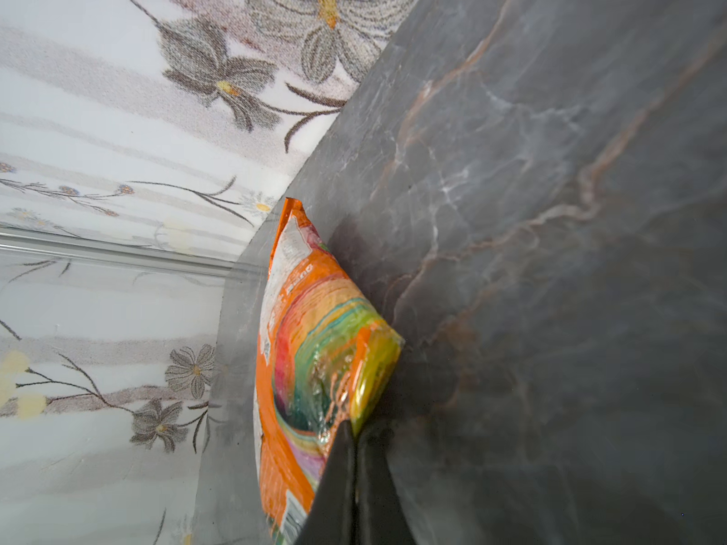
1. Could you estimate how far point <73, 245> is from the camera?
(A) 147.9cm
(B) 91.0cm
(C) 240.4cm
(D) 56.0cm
(D) 56.0cm
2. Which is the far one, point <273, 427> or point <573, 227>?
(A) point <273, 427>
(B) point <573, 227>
(A) point <273, 427>
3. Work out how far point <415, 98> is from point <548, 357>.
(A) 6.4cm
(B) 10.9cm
(B) 10.9cm
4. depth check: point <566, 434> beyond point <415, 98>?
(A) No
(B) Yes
(A) No
